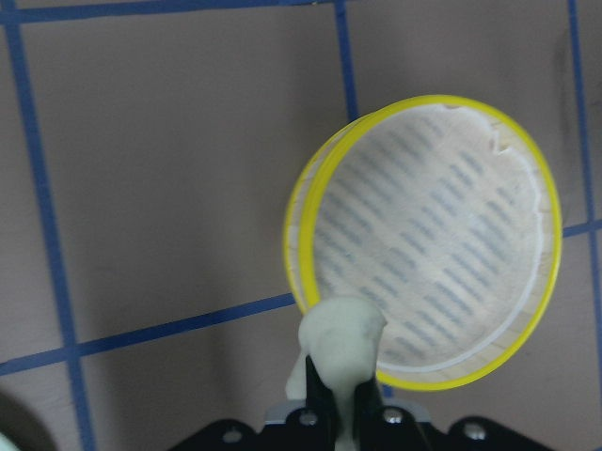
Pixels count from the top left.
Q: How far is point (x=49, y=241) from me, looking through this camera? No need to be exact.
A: 0.31 metres
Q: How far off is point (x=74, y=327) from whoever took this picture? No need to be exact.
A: 0.32 metres
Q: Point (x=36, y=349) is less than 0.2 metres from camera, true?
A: no
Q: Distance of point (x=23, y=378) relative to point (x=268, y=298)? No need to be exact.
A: 0.18 metres
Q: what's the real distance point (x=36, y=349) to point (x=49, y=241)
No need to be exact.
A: 0.08 metres
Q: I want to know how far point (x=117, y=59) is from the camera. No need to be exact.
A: 0.32 metres
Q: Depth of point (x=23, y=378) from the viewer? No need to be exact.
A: 0.31 metres
